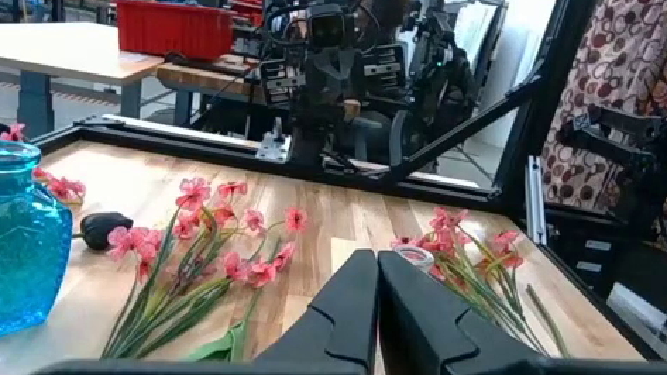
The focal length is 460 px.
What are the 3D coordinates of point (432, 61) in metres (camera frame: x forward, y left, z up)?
(1.766, -0.382, 0.487)

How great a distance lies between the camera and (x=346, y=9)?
59.0cm

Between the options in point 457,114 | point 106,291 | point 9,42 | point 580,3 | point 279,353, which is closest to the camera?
point 279,353

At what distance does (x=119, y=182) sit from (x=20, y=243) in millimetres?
322

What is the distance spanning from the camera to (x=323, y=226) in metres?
0.61

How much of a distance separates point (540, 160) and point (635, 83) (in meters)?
2.56

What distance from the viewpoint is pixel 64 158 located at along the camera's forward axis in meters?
0.66

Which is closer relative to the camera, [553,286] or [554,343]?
[554,343]

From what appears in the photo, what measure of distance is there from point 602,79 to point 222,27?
264.5 centimetres

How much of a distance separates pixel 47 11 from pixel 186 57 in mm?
3864

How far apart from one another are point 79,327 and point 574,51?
742 mm

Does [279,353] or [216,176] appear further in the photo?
[216,176]

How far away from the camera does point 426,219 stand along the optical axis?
27.72 inches

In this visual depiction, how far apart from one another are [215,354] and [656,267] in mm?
2986

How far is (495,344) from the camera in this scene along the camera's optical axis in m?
0.06

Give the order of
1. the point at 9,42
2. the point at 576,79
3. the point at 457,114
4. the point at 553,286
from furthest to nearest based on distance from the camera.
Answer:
the point at 576,79 > the point at 457,114 > the point at 9,42 > the point at 553,286

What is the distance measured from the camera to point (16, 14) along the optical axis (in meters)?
4.55

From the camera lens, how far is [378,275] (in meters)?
0.09

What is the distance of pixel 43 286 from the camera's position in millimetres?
326

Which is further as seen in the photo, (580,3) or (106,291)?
(580,3)

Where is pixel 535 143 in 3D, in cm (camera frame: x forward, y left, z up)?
(75.6, -33.6, 7.4)

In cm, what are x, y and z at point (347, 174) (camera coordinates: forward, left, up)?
(77.0, -2.4, 2.2)

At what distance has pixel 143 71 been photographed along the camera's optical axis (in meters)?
1.56
